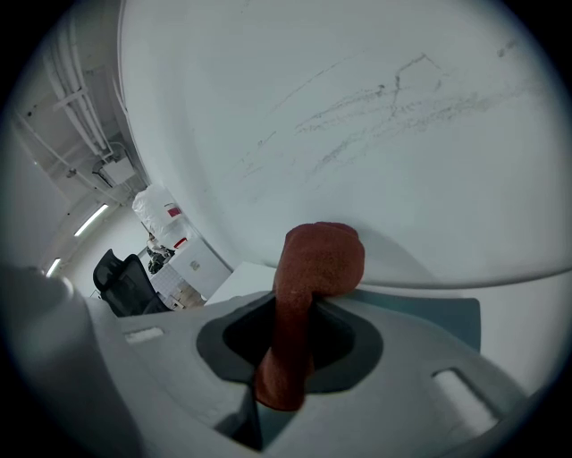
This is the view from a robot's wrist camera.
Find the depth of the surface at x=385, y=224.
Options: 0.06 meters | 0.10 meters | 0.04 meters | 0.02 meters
0.10 meters

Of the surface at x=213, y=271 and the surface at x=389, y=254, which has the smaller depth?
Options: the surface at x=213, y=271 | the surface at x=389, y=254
the surface at x=389, y=254

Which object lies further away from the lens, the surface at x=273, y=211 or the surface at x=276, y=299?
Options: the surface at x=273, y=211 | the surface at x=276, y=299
the surface at x=273, y=211

